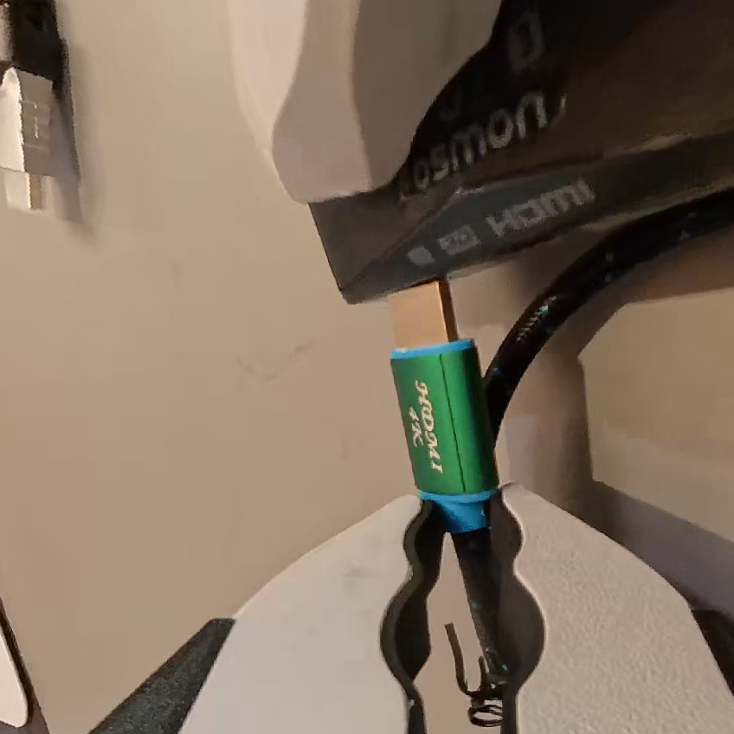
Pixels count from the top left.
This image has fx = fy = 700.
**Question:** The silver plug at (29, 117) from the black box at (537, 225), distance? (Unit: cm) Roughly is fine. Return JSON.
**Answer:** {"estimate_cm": 19}

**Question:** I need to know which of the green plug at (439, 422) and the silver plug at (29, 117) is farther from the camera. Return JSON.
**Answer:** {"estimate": "silver plug"}

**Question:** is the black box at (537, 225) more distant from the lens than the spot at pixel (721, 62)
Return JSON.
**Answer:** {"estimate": true}

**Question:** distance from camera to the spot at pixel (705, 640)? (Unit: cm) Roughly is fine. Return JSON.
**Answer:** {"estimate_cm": 8}

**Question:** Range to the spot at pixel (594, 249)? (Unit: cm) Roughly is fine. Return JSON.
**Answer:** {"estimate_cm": 13}

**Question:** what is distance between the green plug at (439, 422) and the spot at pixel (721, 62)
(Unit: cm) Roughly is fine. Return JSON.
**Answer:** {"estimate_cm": 6}

